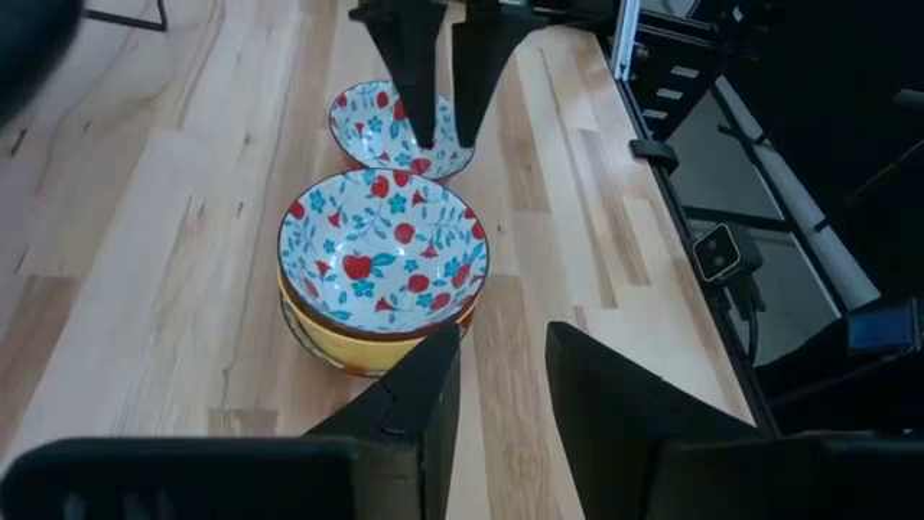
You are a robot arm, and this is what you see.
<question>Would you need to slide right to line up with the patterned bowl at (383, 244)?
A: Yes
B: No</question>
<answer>B</answer>
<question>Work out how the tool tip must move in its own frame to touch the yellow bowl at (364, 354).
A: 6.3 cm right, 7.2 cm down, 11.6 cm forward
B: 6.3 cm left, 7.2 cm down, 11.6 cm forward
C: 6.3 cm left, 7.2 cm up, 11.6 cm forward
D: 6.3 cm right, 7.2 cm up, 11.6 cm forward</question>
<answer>B</answer>
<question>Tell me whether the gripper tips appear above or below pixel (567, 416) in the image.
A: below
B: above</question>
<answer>B</answer>
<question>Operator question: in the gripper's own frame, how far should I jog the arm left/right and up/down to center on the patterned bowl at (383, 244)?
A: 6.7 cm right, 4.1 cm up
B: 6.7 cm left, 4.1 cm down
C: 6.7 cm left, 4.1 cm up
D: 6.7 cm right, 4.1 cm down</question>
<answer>B</answer>
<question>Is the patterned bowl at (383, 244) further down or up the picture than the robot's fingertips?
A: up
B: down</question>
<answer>A</answer>
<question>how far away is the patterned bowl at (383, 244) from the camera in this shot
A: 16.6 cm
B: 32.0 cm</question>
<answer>B</answer>
